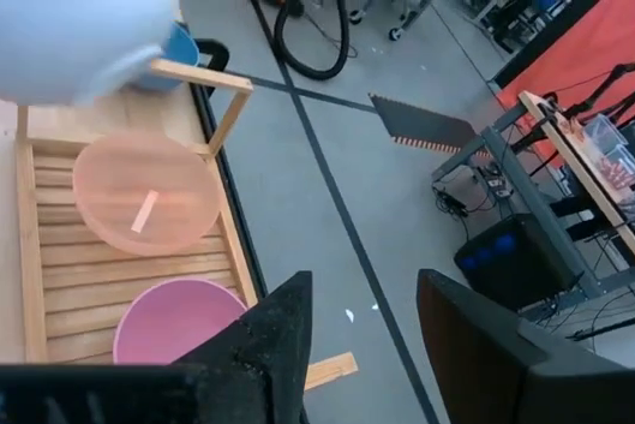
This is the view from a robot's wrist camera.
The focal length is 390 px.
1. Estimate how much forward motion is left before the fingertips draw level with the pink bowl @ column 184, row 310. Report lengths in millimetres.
281
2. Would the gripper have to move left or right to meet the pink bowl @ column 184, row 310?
left
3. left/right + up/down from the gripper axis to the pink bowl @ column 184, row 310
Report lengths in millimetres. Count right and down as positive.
[-173, 197]
